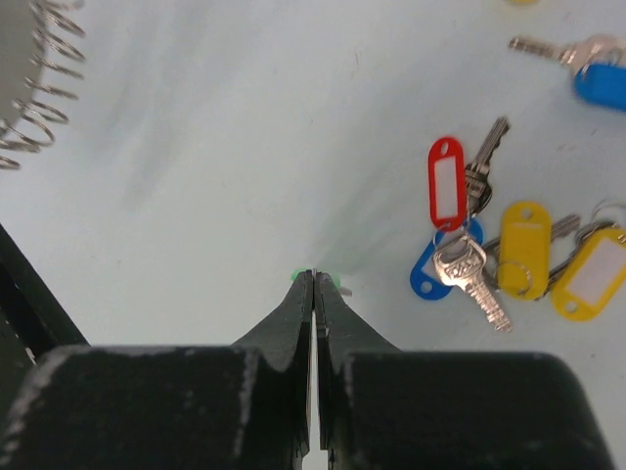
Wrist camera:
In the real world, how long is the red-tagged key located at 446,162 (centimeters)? 4.8 cm
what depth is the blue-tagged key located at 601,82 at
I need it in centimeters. 17.7 cm
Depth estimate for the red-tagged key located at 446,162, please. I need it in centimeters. 19.5 cm
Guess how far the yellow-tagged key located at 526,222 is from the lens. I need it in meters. 0.188 m
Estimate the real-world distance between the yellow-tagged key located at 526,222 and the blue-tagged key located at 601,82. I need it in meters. 0.072 m
